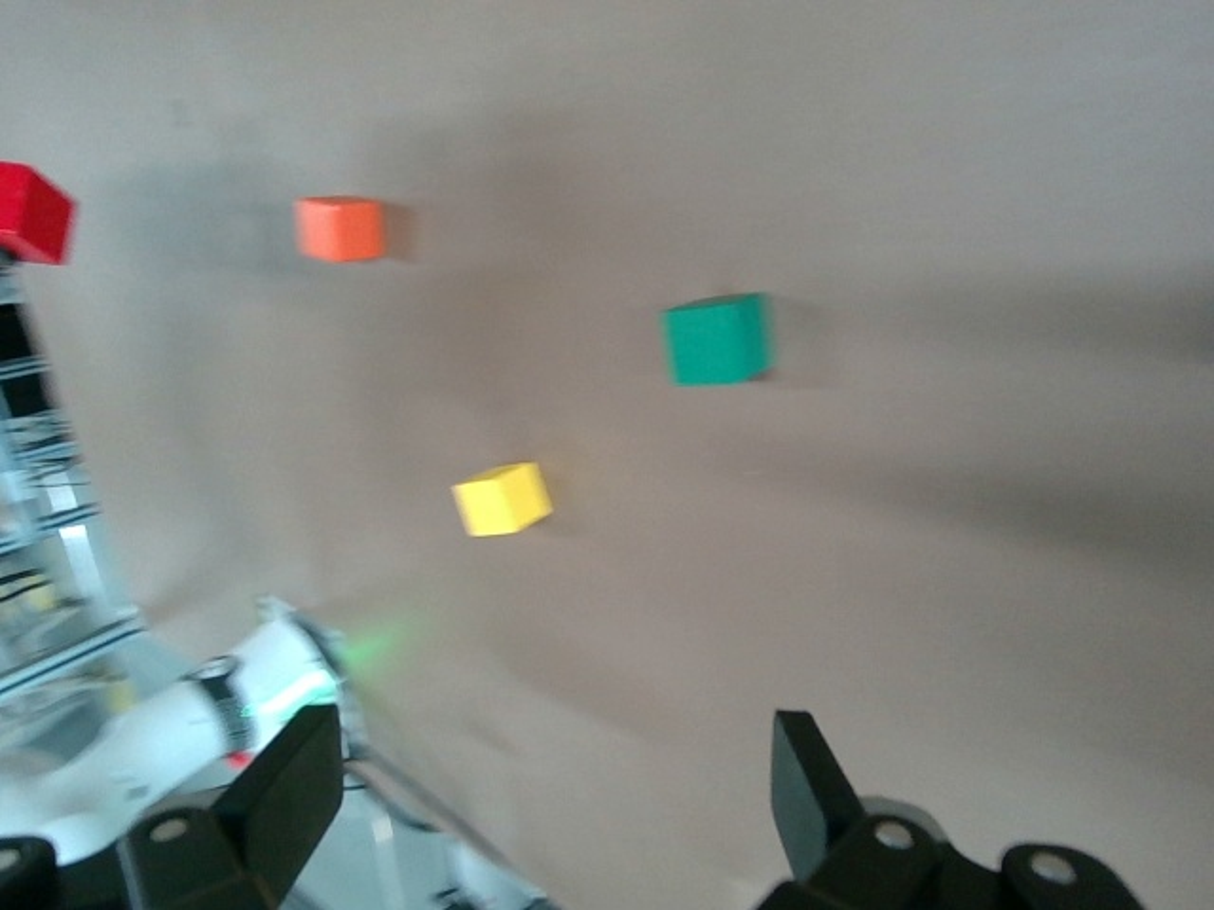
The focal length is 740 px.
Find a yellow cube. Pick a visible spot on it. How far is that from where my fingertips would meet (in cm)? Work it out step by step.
Where the fingertips would meet: at (563, 725), depth ≈ 16.4 cm
Yellow cube: at (499, 501), depth ≈ 62.4 cm
Ahead = object depth - fingertip depth = 62.4 - 16.4 = 46.0 cm
Right of the fingertips ≈ -8.4 cm
Down from the fingertips ≈ -2.3 cm
Straight-line distance = √(ahead² + right² + down²) = √(46.0² + (-8.4)² + (-2.3)²) = 46.8 cm
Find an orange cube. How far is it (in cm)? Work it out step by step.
Location: (338, 228)
Edge pixels: (298, 228), (382, 228)
Size in pixels = 382 - 298 = 84 px
Real size ≈ 7.5 cm
Depth = focal length × real size / size in pixels = 740 × 7.5 / 84 = 66.1 cm
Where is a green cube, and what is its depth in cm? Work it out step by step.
Location: (717, 342)
Edge pixels: (666, 345), (768, 335)
Size in pixels = √((768 - 666)² + (345 - 335)²) = 102 px
Real size ≈ 6.7 cm
Depth = focal length × real size / size in pixels = 740 × 6.7 / 102 = 48.6 cm
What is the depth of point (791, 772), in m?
0.130
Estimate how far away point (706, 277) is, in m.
0.494
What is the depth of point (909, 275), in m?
0.418
